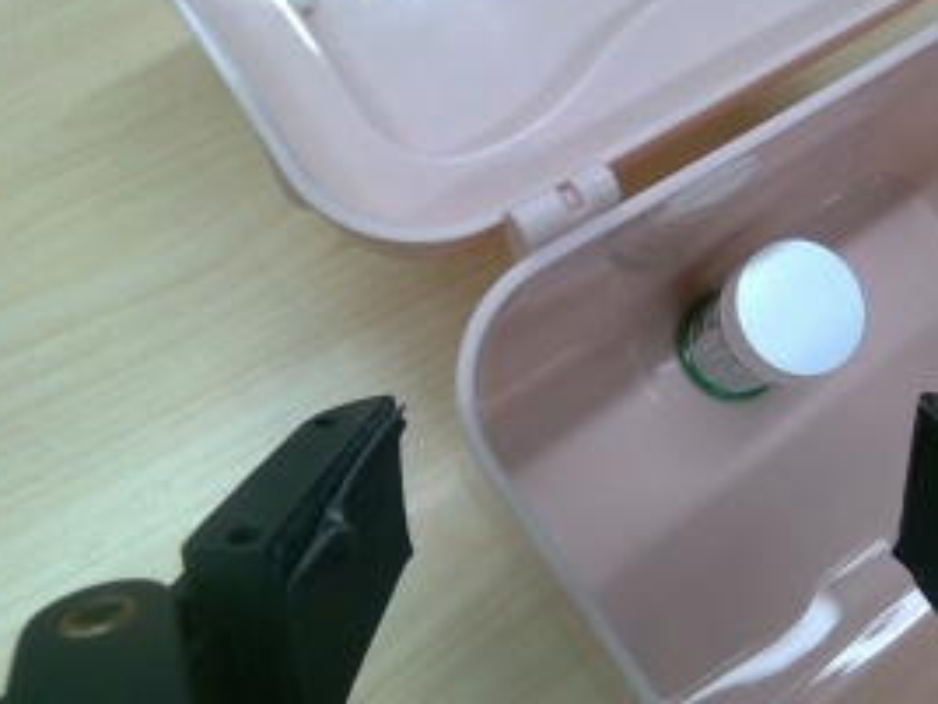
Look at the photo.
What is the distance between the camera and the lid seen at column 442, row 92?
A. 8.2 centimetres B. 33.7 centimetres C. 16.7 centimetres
C
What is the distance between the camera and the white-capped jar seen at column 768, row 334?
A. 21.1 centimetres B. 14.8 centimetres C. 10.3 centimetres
A
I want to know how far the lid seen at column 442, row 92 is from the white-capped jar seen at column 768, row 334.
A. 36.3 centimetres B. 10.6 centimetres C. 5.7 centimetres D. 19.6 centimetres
B
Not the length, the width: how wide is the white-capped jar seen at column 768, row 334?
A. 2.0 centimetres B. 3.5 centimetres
B
